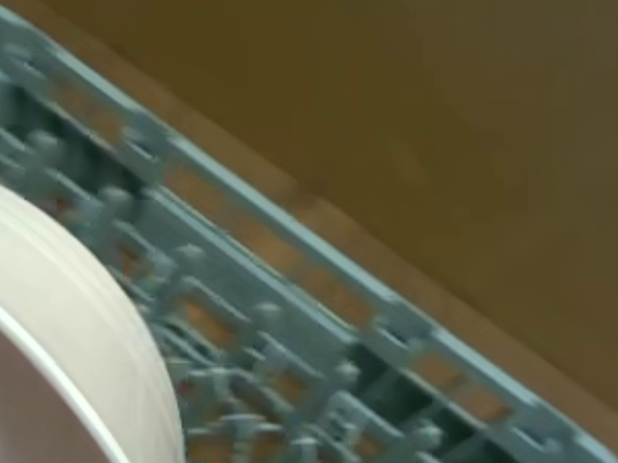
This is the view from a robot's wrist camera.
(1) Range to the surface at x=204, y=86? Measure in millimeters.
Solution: 563 millimeters
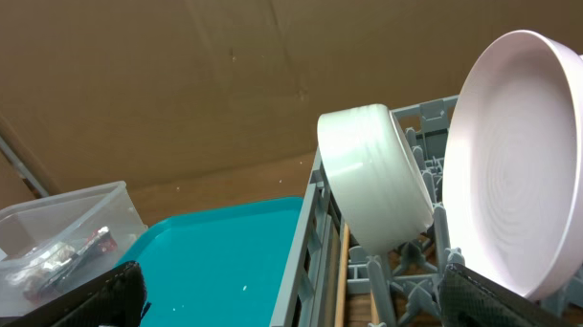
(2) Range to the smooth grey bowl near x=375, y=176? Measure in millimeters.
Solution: 189 millimeters
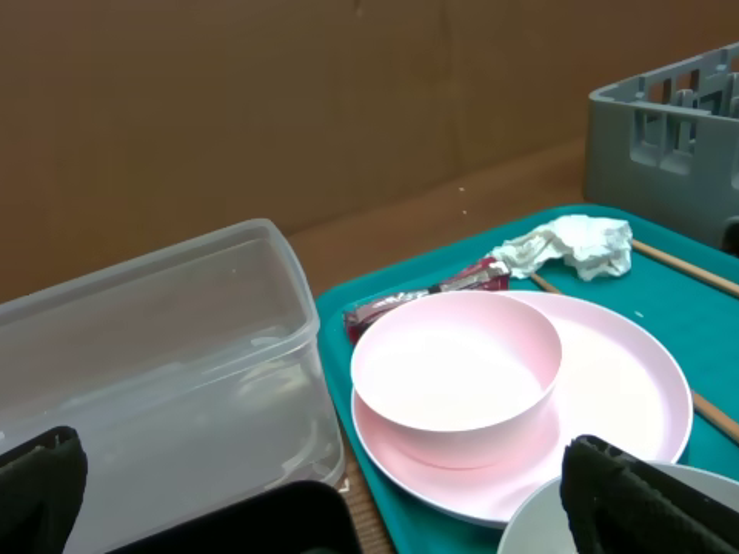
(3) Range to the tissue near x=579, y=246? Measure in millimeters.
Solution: 402 millimeters
